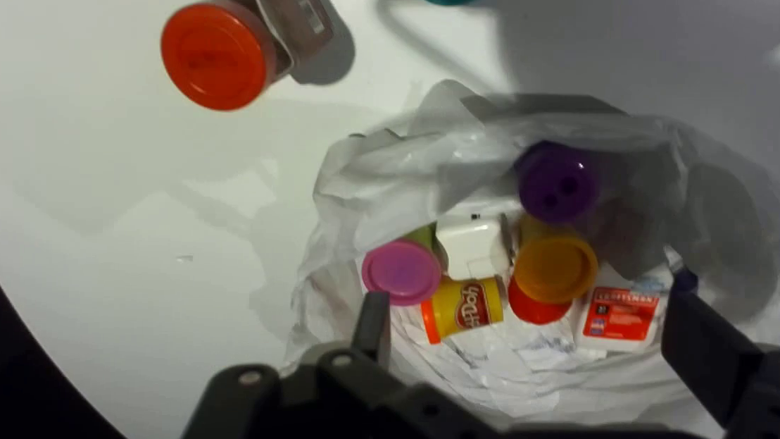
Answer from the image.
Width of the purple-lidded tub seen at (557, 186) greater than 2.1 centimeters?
Yes.
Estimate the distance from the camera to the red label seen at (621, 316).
I'd estimate 35.9 centimeters.
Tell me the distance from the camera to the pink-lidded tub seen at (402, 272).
It's 33.0 centimeters away.
